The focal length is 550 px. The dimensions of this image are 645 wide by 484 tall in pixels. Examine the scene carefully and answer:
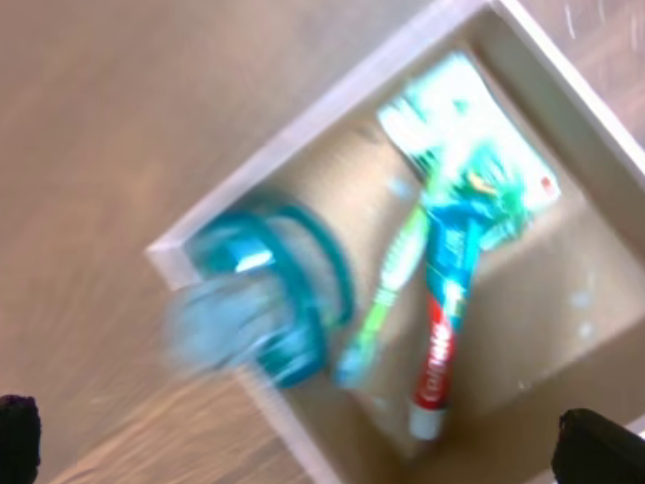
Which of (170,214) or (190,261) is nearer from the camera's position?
(190,261)

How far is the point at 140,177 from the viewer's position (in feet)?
1.21

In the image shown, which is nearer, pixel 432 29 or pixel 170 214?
pixel 432 29

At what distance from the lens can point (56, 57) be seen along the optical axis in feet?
1.23

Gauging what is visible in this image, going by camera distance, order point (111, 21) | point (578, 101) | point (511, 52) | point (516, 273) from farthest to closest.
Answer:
point (111, 21), point (516, 273), point (511, 52), point (578, 101)

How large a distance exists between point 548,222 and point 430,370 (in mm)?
109

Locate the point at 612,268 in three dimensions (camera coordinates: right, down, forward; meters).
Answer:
(0.164, 0.015, 0.318)

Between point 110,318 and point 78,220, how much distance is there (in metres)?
0.07

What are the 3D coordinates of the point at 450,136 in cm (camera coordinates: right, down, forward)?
(7.0, -5.8, 30.4)

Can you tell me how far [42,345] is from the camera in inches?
15.51

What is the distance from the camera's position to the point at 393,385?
0.35m

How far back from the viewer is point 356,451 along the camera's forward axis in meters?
0.30

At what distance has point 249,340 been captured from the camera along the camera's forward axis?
7.02 inches

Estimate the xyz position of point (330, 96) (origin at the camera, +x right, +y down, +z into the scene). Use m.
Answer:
(0.004, -0.091, 0.341)

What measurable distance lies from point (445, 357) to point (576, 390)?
0.07 metres

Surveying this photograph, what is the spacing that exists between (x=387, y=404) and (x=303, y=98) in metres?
0.20

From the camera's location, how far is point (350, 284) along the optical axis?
33.9 cm

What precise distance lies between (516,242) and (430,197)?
0.07 m

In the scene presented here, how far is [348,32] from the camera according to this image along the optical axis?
13.23 inches

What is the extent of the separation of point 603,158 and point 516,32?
0.226ft

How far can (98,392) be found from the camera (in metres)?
0.39

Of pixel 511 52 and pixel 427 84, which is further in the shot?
pixel 427 84

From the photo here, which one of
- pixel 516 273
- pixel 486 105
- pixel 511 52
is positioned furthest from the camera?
pixel 516 273
